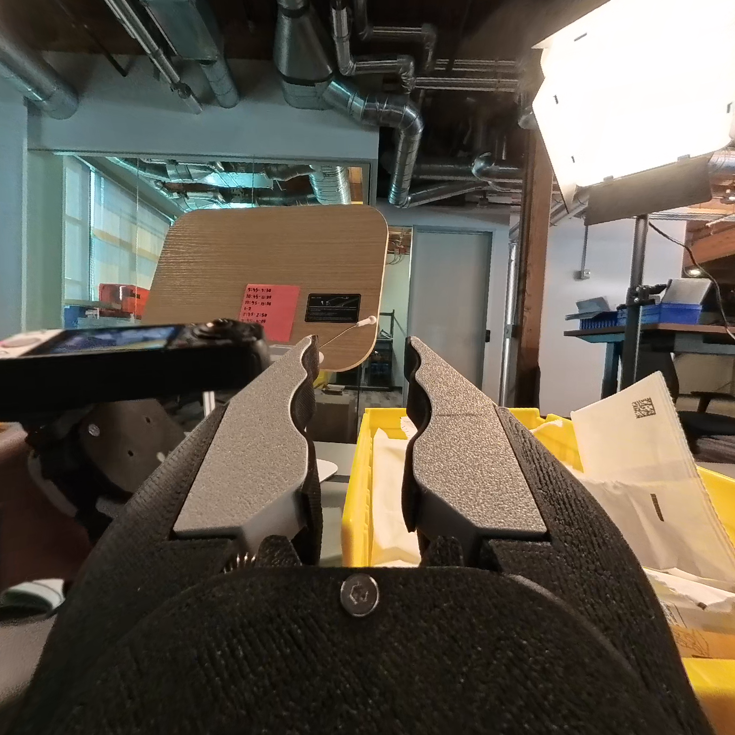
Of the point at (81, 650) and the yellow bin seen at (359, 485), the more remote from the camera is the yellow bin seen at (359, 485).
Of the point at (1, 522) and the bright light panel seen at (639, 84), the one with the larger depth is the bright light panel seen at (639, 84).
The point at (237, 481) sits 72 millimetres from the camera.
Depth-wise, of the tilted wooden board seen at (268, 266) and the point at (287, 175), the nearer is the tilted wooden board seen at (268, 266).
